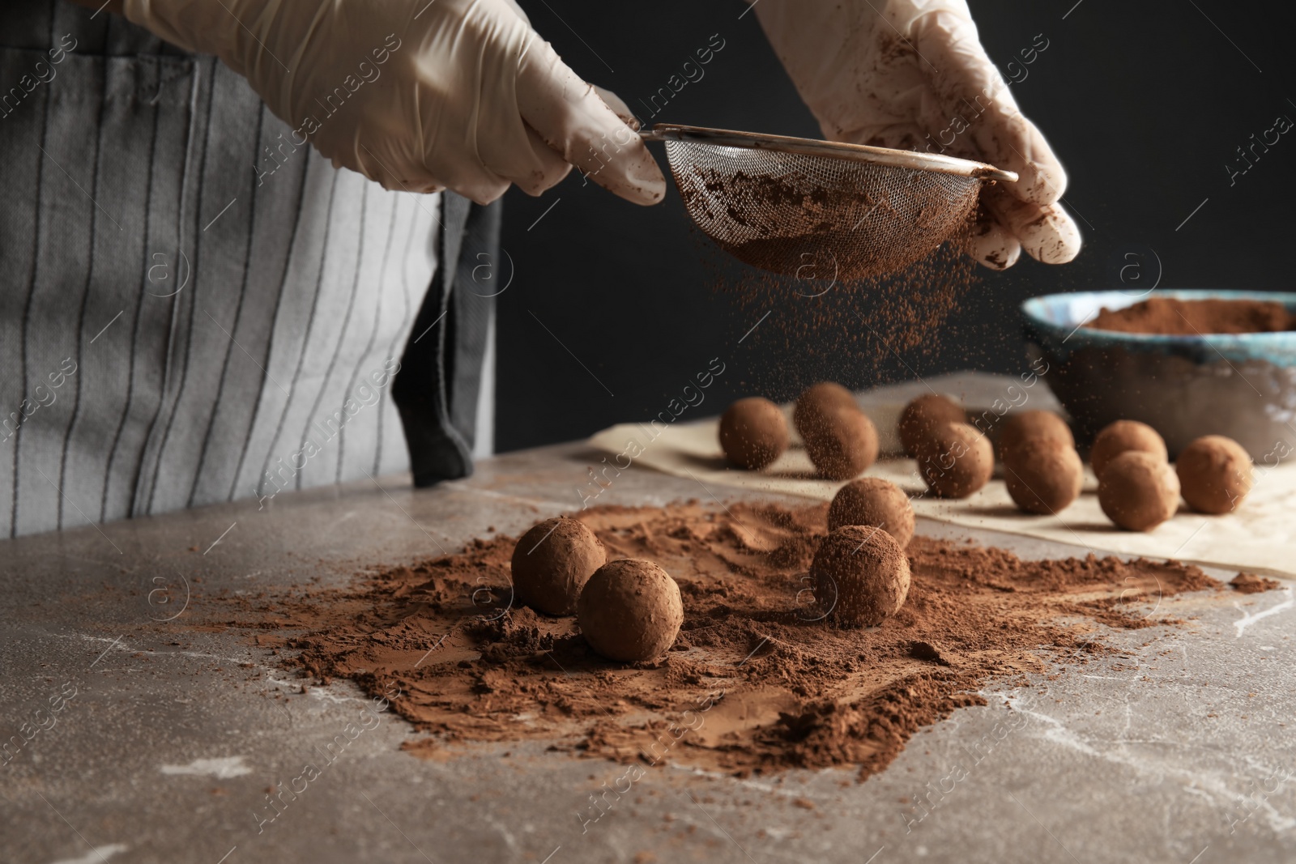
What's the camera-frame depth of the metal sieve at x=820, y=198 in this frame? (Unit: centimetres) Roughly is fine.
Roughly 44 centimetres.

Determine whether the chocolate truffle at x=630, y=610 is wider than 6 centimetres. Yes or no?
No.

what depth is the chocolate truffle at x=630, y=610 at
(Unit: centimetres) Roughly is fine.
I'd say 39 centimetres.

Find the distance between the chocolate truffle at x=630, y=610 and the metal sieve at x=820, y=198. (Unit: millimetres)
It comes to 127 millimetres.

